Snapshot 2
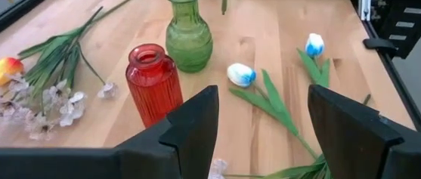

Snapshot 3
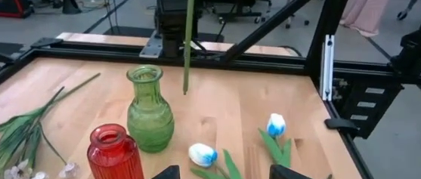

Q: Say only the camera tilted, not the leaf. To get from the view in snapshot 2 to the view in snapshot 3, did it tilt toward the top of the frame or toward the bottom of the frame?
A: toward the top of the frame
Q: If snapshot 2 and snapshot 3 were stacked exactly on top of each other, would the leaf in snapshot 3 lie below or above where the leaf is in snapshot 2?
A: below
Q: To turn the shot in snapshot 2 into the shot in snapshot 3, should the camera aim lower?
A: no
